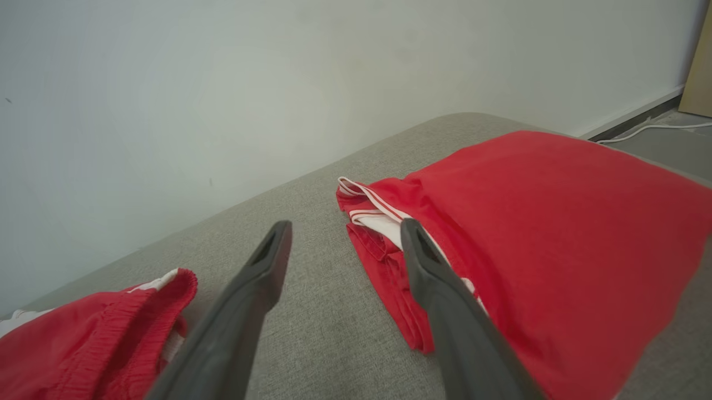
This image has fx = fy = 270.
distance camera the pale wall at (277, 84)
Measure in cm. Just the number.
40.7

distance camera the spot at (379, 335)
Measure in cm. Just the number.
14.7

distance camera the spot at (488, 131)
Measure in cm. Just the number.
31.8

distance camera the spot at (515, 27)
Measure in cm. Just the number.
41.2

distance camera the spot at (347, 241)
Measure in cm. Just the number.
21.1

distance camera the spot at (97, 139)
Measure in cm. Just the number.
38.1

